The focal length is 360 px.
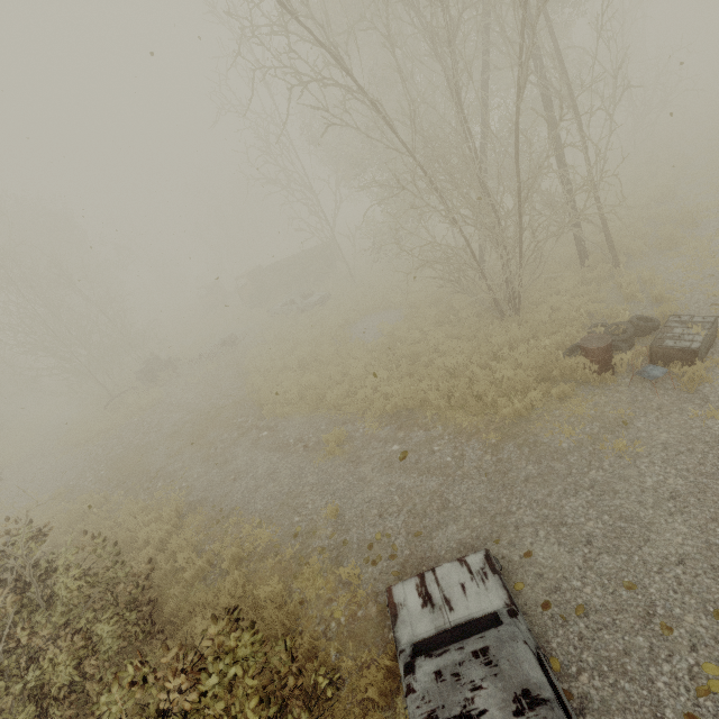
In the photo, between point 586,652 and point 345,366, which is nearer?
point 586,652

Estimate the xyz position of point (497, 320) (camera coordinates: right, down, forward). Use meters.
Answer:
(4.29, -1.21, 11.22)

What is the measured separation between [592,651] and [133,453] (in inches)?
619

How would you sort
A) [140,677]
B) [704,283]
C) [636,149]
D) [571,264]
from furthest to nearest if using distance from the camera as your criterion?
[636,149] → [571,264] → [704,283] → [140,677]

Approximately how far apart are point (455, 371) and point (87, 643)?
9249 millimetres

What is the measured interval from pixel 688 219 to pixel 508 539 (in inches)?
523

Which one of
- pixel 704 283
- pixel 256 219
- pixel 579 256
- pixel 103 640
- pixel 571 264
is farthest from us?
pixel 256 219

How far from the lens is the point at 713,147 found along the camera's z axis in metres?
18.4

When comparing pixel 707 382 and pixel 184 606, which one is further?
pixel 184 606

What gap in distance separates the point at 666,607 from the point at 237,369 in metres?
17.4

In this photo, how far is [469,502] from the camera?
6730mm

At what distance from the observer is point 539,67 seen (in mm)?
10250

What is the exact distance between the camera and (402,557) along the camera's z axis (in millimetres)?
6332

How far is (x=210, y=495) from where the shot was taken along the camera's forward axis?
1005cm

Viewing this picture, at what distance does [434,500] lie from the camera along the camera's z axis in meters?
7.09

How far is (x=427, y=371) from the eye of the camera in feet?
33.7

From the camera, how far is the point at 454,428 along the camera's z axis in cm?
859

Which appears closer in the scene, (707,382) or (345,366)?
(707,382)

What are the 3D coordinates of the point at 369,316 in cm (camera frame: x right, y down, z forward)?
(46, -211, 1750)

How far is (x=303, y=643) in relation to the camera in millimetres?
5602

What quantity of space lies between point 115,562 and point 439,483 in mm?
6274

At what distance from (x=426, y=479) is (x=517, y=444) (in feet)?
6.56

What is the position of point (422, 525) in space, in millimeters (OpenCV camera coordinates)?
(1187, 3099, 6723)
